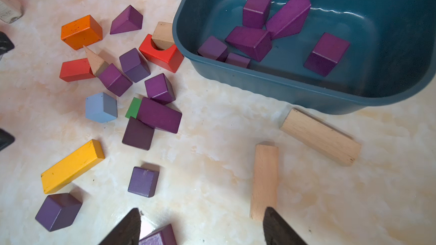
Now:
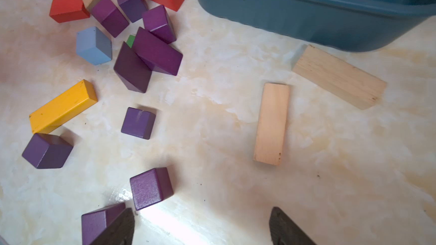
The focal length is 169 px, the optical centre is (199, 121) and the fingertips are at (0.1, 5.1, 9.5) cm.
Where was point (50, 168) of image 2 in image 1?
[61, 228]
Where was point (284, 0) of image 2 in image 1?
[267, 82]
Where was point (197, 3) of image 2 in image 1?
[192, 66]
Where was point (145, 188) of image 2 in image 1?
out of view
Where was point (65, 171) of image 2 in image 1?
[75, 229]
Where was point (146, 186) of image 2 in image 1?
out of view
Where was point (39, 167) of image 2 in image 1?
[52, 230]
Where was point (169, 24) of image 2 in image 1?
[169, 90]
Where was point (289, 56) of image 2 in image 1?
[276, 116]
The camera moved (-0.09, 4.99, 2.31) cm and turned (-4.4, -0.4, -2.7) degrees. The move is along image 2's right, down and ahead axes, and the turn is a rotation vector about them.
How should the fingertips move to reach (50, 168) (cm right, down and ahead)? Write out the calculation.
Same point in image 1: (61, 228)
Lens distortion: small, but non-square pixels can throw off triangulation
Depth by eye ≈ 20.4 cm
Right of the camera ≈ -18.1 cm
Down from the camera ≈ 5.3 cm
From the fingertips = (right, down, depth) − fingertips = (-18.1, 5.3, 20.4) − (0.1, 5.1, 9.5) = (-18.2, 0.2, 10.9) cm
If I closed now, would that point be between the fingertips? no
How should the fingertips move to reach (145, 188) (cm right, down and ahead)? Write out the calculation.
Same point in image 1: out of view, so can't triangulate
Depth by eye ≈ 16.2 cm
Right of the camera ≈ -5.3 cm
Down from the camera ≈ 6.0 cm
From the fingertips = (right, down, depth) − fingertips = (-5.3, 6.0, 16.2) − (0.1, 5.1, 9.5) = (-5.4, 0.9, 6.7) cm
If I closed now, would that point be between the fingertips? no
